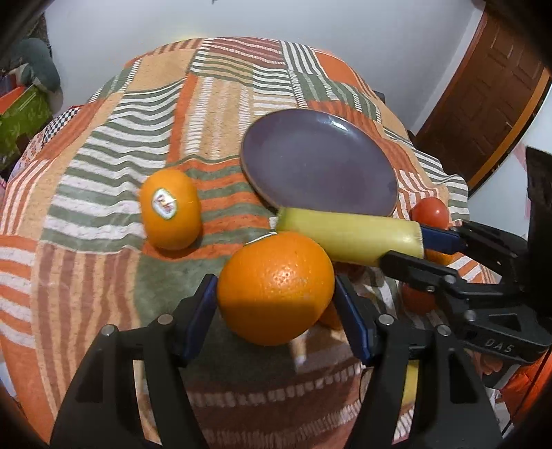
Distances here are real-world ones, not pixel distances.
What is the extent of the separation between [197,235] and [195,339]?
98mm

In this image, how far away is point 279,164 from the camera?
0.221 m

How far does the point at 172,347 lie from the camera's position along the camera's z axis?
61 millimetres

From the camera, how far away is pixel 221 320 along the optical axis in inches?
5.17

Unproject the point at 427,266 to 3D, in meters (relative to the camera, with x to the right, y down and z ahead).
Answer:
(0.088, 0.025, 0.099)

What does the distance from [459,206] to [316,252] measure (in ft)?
1.186

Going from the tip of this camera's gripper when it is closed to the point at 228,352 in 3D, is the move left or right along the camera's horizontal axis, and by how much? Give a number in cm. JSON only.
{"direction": "left", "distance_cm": 3.1}

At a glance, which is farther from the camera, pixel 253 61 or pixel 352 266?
pixel 253 61

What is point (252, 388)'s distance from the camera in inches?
4.07

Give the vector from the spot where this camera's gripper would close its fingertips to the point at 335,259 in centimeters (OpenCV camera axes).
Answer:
(4.0, -1.0, 0.9)

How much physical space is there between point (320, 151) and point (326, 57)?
1.534ft

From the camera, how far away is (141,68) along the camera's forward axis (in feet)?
0.871

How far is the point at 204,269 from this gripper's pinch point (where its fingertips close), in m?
0.062

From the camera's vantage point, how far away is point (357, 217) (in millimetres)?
137

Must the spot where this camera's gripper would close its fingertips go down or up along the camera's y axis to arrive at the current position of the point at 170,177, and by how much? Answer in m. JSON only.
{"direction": "up", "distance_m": 0.067}

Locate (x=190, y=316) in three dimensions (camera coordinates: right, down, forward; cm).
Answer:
(-3.5, 3.8, 7.5)

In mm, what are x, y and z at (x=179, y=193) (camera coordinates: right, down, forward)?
(-66, -20, 132)

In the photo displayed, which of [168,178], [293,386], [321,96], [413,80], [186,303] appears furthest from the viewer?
[413,80]

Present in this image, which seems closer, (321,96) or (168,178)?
(168,178)

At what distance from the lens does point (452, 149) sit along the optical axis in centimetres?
137.5

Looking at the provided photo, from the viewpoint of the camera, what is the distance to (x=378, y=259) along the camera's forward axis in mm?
127

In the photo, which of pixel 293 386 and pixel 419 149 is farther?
pixel 419 149

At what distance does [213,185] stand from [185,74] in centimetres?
23.7

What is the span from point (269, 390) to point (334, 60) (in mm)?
719

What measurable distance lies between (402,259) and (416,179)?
0.242 m

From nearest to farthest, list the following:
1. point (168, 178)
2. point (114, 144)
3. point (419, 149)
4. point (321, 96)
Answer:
point (168, 178)
point (114, 144)
point (321, 96)
point (419, 149)

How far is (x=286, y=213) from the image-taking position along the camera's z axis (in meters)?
0.151
